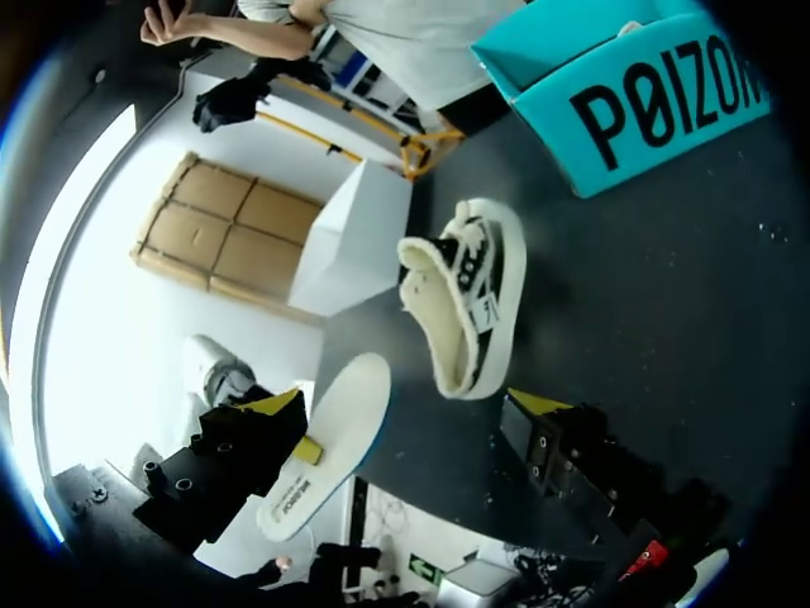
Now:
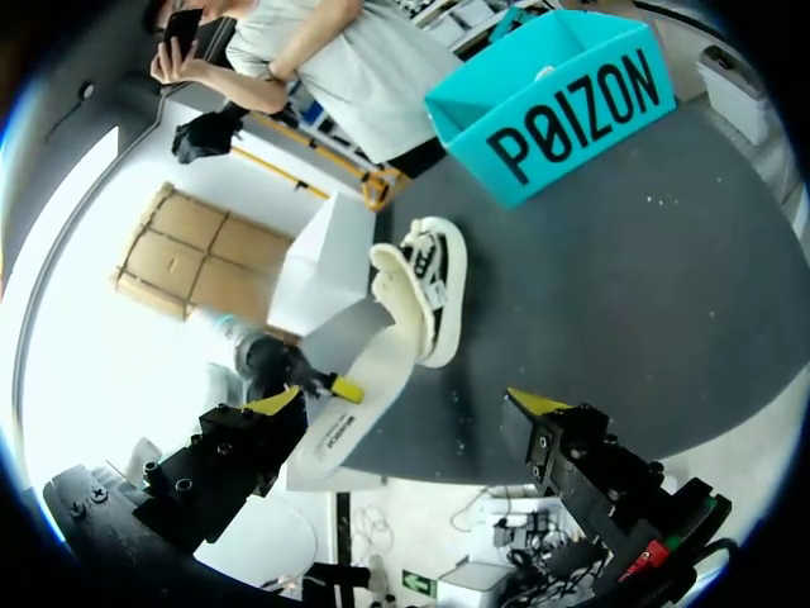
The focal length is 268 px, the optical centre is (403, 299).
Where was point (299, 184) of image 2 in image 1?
[332, 147]
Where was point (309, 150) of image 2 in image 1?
[343, 112]
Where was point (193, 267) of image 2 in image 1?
[217, 238]
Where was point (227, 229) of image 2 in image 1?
[254, 197]
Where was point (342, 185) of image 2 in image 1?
[378, 149]
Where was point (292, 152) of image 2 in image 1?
[325, 115]
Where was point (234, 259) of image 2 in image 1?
[262, 227]
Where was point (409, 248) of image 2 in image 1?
[452, 242]
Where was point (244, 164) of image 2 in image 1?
[271, 128]
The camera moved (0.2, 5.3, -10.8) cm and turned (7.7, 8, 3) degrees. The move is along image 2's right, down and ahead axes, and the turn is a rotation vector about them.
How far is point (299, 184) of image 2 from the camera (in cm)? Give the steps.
Match in image 1: (332, 147)
Lens distortion: too large to triangulate
Depth ≈ 152.4 cm
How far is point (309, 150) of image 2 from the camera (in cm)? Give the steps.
Match in image 1: (343, 112)
Lens distortion: too large to triangulate
Depth ≈ 198.5 cm
